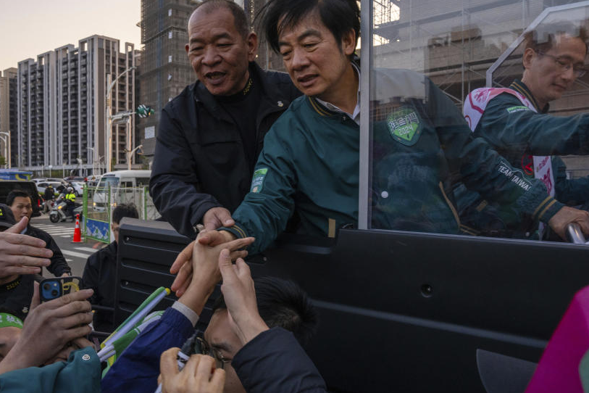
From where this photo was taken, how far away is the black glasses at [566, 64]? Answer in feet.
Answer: 4.5 feet
